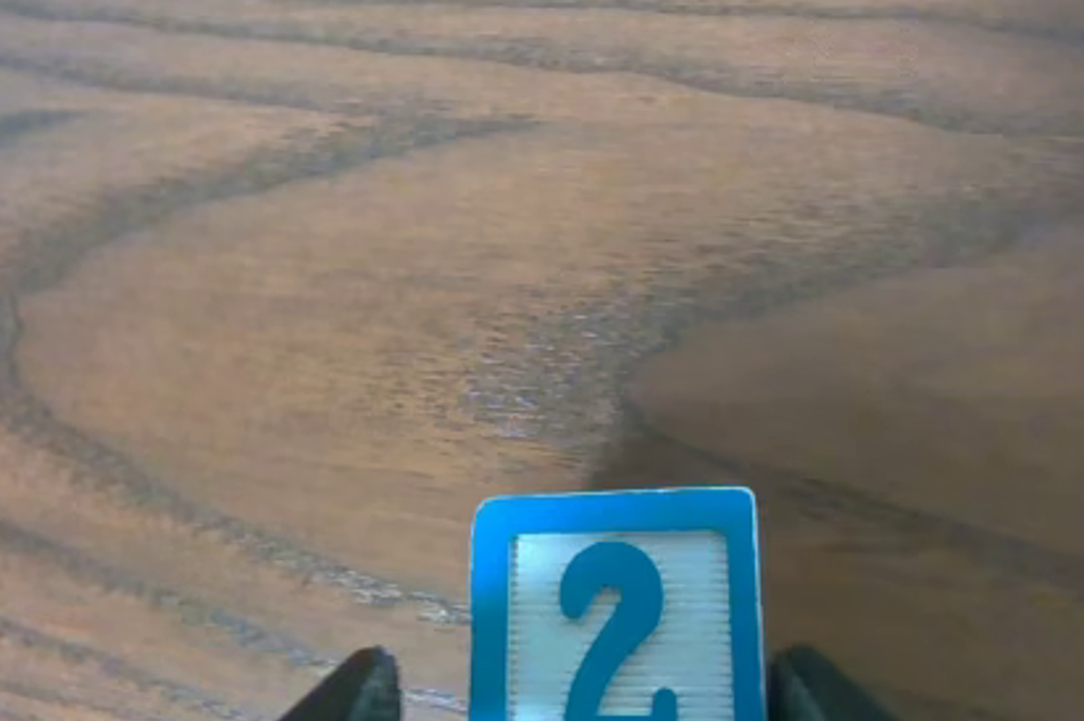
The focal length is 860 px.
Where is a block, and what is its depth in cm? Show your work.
Position in the image: (614, 572)
Edge pixels: (472, 643), (761, 643)
Size in pixels = 761 − 472 = 289 px
Real size ≈ 2.9 cm
Distance = focal length × real size ÷ size in pixels = 860 × 2.9 ÷ 289 = 8.6 cm
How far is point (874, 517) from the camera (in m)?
0.112
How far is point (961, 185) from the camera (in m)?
0.120
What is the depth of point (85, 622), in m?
0.133
